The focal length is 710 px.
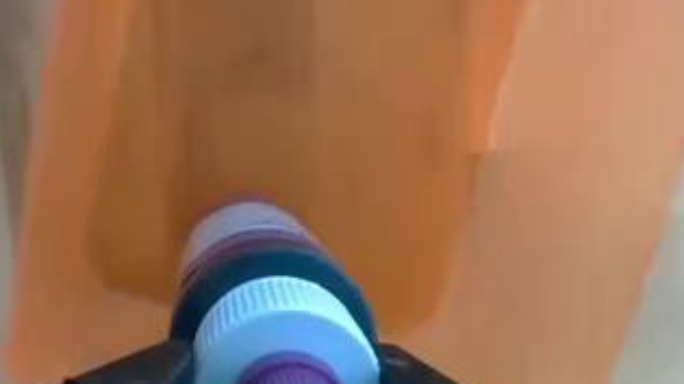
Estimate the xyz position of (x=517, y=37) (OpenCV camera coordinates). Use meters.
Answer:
(0.047, -0.042, 0.207)

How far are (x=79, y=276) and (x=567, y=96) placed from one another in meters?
0.147

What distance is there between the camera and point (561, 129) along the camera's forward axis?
21.5 cm

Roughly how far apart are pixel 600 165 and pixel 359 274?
7.7cm

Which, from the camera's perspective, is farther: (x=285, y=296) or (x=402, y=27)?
(x=402, y=27)

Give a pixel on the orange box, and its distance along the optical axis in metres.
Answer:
(337, 55), 0.196 metres

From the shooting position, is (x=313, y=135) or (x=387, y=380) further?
(x=313, y=135)

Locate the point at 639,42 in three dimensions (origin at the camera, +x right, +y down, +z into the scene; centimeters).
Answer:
(8.1, -4.1, 21.6)

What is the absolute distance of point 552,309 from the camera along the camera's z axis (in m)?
0.225

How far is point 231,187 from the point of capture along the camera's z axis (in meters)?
0.195

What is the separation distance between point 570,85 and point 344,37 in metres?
0.066

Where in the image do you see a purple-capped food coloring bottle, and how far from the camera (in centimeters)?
[259, 348], 9.2 centimeters

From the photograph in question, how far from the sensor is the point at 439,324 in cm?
21.7

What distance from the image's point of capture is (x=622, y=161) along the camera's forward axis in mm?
222

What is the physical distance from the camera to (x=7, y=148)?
179 mm

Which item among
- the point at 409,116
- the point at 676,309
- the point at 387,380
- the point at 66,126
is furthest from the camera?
the point at 676,309

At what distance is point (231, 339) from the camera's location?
0.092 m

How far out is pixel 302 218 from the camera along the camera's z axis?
0.201 metres

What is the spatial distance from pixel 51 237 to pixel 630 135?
169mm
